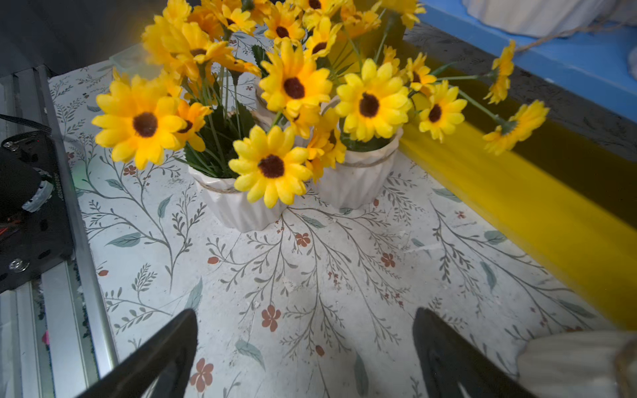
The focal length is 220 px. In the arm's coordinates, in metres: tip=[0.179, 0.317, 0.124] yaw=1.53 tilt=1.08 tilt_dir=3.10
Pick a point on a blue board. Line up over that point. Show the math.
Blue board: at (571, 71)
Going straight down, the gripper lands at: (309, 344)
Error right in the picture ≈ 0.176 m
Error up in the picture ≈ 0.140 m
Picture right, in the arm's axes = (cos(yaw), sin(yaw)) = (cos(1.53), sin(1.53)) = (0.041, 0.999)
Picture up, in the arm's axes = (-sin(yaw), cos(yaw)) = (-0.999, 0.041)
Move = error right × picture right + error up × picture up = 0.176 × (0.041, 0.999) + 0.140 × (-0.999, 0.041) = (-0.133, 0.182) m
New position = tip + move = (0.179, 0.317) + (-0.133, 0.182) = (0.046, 0.499) m
Length of the move = √((-0.133)² + 0.182²) = 0.225 m
Lined up already (within 0.02 m)? 0.225 ≥ 0.02, so no
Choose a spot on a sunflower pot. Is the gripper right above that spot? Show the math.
Sunflower pot: at (244, 216)
Going straight down, the gripper lands at: (309, 344)
Error right in the picture ≈ -0.064 m
Error up in the picture ≈ 0.094 m
Picture right, in the arm's axes = (cos(yaw), sin(yaw)) = (cos(1.53), sin(1.53)) = (0.041, 0.999)
Picture up, in the arm's axes = (-sin(yaw), cos(yaw)) = (-0.999, 0.041)
Move = error right × picture right + error up × picture up = -0.064 × (0.041, 0.999) + 0.094 × (-0.999, 0.041) = (-0.097, -0.060) m
New position = tip + move = (0.179, 0.317) + (-0.097, -0.060) = (0.082, 0.257) m
Length of the move = √((-0.097)² + (-0.060)²) = 0.114 m
Lined up (within 0.02 m)? 0.114 ≥ 0.02, so no
